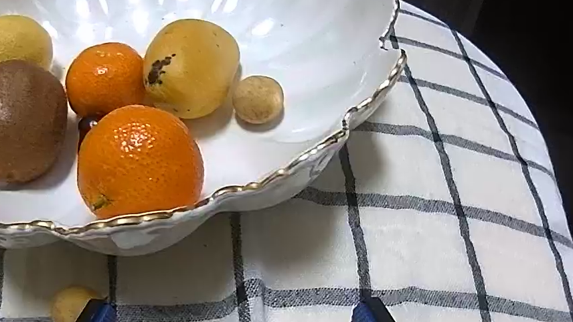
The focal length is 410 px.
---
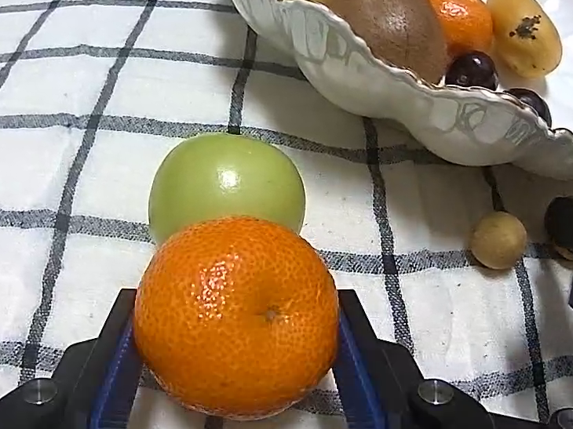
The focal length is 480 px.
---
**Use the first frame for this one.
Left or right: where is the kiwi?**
left

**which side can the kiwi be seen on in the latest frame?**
right

